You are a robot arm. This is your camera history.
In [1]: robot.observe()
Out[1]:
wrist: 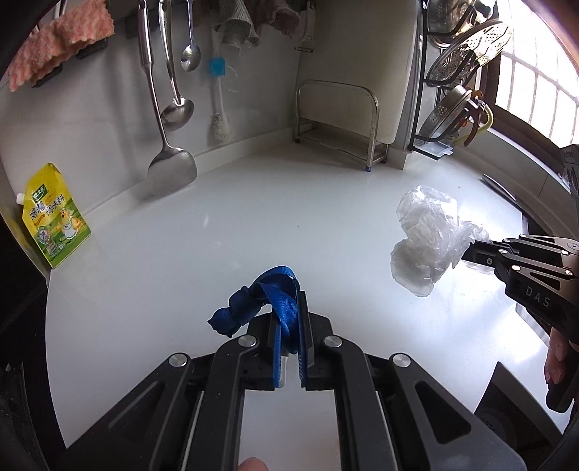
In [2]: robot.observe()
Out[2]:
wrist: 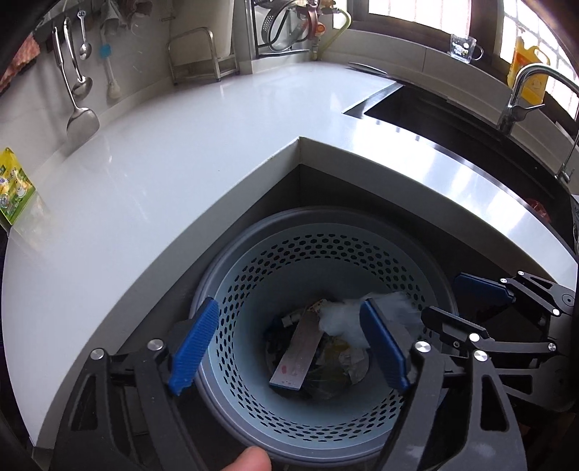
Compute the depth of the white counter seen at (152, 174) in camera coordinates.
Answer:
20.0 cm.
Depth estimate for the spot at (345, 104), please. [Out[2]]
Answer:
28.8 cm.
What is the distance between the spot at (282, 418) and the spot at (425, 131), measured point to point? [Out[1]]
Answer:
53.7 cm.
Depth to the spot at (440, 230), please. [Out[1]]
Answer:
12.7 cm.
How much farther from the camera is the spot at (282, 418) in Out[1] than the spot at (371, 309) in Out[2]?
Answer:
4.5 cm.
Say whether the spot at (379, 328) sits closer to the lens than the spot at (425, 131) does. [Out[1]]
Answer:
Yes.
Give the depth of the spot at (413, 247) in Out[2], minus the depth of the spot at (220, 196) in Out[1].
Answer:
-14.5 cm.
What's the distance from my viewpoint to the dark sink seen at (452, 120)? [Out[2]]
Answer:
40.7 cm.
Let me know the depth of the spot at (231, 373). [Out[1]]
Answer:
5.8 cm.
